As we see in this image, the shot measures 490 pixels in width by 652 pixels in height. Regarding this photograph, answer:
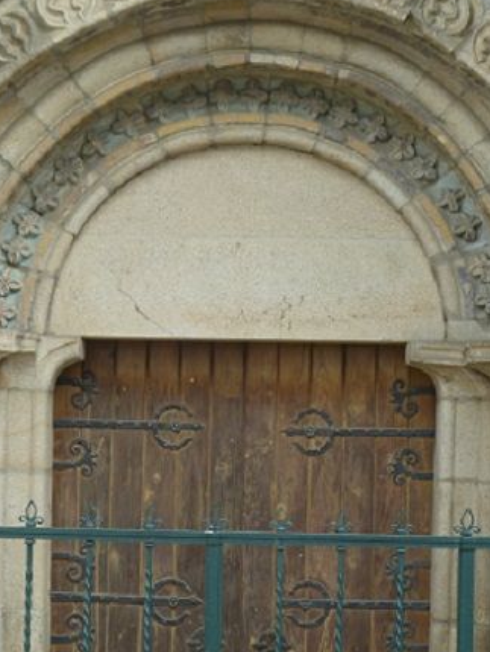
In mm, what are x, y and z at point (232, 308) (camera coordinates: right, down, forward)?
(-45, -64, 5353)

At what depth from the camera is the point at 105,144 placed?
5.39 meters

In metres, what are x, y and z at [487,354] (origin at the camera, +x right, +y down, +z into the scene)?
(0.85, 0.10, 5.11)

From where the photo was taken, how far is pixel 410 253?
5.38 metres

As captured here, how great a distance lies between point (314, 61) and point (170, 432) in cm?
148

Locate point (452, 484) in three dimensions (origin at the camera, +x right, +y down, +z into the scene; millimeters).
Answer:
(752, 574, 5299)

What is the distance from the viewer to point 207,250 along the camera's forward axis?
5.37m

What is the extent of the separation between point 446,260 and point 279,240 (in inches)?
24.1

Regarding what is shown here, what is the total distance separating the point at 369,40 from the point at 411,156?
46 centimetres

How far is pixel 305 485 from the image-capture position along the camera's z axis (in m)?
5.49

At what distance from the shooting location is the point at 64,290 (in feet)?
17.6

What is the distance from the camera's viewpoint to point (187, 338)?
537 centimetres

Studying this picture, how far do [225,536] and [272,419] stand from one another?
1.54 m

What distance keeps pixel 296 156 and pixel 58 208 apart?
902mm

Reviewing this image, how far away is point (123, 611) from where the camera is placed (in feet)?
17.9

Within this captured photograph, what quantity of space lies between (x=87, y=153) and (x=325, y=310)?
1054 mm

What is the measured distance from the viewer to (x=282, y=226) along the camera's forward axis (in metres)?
5.39

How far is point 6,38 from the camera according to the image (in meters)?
4.99
